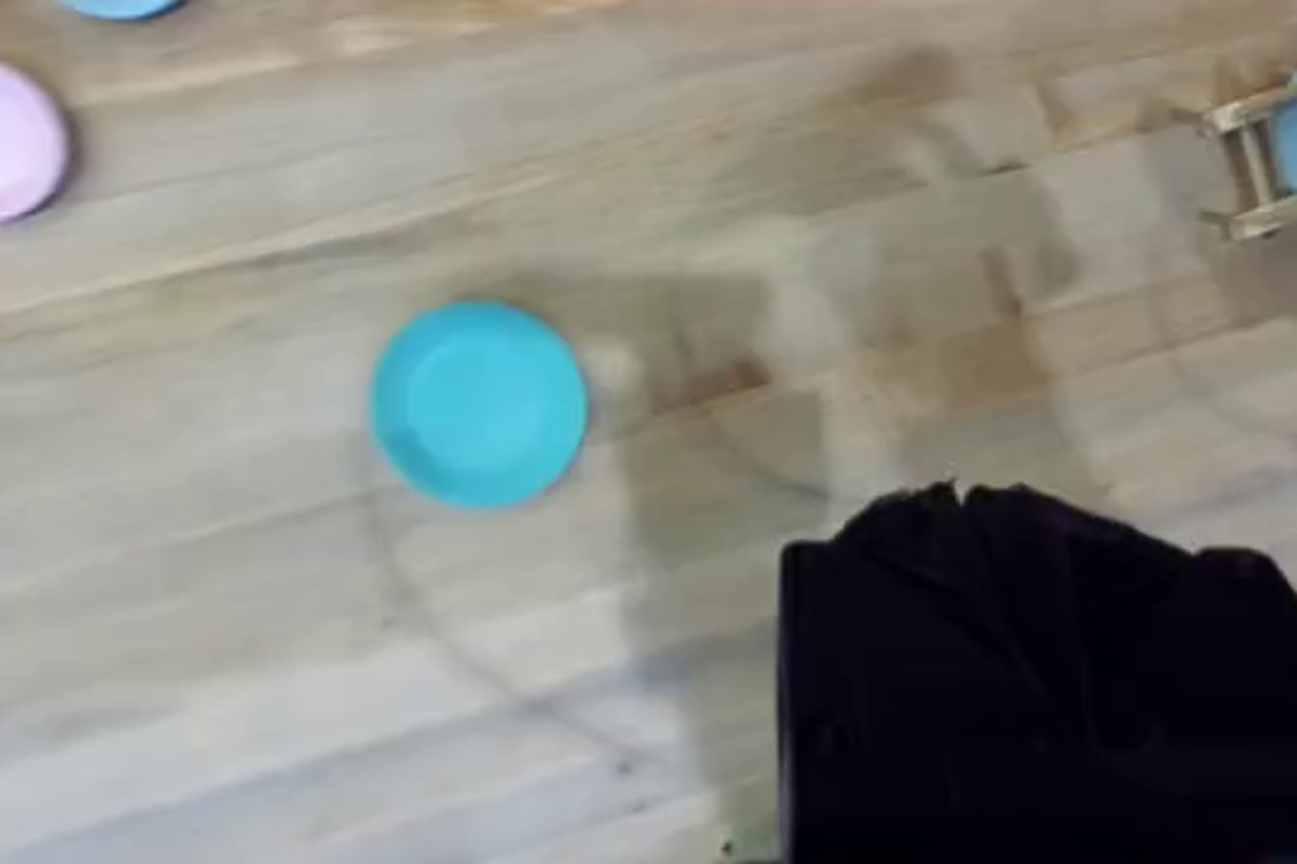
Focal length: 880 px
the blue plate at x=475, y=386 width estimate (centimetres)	11.5
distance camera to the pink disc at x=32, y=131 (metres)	0.440
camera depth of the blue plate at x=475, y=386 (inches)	19.3
